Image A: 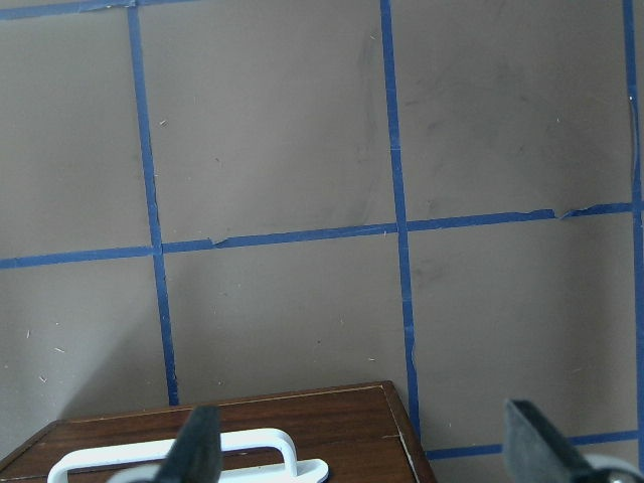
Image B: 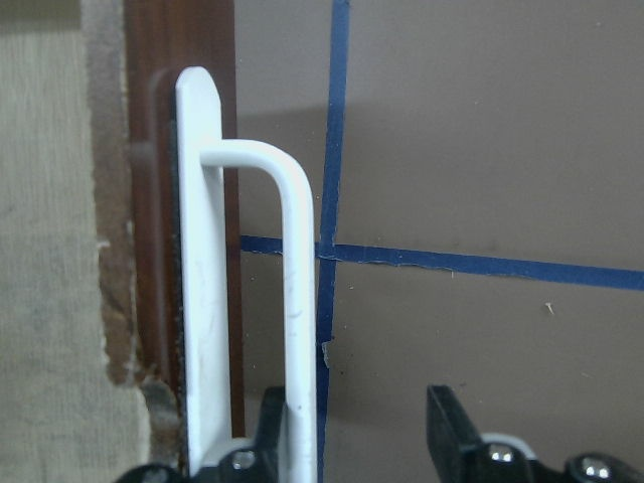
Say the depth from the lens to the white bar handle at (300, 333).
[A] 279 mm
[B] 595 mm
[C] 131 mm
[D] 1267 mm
C
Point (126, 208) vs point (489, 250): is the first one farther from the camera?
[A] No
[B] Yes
A
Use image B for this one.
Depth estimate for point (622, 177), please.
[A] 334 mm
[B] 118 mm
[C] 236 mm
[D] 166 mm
C
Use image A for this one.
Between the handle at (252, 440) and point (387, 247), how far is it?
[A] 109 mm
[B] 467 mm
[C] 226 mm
C
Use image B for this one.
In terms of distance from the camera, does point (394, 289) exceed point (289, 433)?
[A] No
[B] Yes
B
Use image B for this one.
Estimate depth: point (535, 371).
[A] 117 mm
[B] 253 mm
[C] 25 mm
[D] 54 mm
B
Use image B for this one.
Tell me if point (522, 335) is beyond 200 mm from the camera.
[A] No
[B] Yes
B
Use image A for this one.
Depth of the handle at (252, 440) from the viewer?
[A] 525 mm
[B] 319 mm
B
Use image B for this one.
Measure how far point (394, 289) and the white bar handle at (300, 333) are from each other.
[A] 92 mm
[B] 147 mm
B
